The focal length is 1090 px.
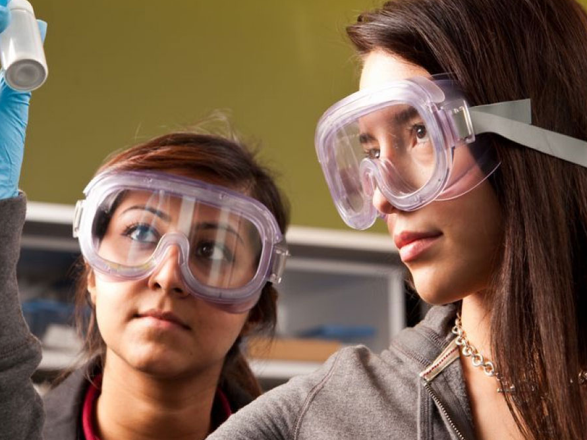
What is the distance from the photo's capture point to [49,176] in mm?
3528

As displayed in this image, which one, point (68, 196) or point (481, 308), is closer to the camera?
point (481, 308)

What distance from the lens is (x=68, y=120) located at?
3587 mm

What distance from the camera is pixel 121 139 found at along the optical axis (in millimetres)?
3672

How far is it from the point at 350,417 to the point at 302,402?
6 centimetres

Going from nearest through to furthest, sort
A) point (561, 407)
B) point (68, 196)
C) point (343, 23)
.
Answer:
point (561, 407) → point (343, 23) → point (68, 196)

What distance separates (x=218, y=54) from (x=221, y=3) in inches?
7.7

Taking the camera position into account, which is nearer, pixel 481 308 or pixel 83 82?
pixel 481 308

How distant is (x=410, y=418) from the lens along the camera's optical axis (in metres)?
1.33

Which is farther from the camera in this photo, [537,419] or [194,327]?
[194,327]

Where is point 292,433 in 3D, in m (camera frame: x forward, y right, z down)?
(1.33, 0.00, 0.26)

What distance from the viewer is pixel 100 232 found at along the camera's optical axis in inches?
76.8

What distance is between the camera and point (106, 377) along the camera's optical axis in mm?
2002

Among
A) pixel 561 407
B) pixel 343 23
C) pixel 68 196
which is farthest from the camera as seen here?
pixel 68 196

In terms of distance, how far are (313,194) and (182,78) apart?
65 cm

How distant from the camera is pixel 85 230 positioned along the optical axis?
1.95m

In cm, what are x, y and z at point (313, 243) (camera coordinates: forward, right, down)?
(332, 6, 7)

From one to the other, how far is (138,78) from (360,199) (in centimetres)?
230

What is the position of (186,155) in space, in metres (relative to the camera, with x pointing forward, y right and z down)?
(2.01, -0.20, -0.12)

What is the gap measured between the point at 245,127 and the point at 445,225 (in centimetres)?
265

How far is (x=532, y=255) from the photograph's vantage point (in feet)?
4.28

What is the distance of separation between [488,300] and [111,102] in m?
2.50

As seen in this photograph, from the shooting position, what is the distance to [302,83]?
413 centimetres
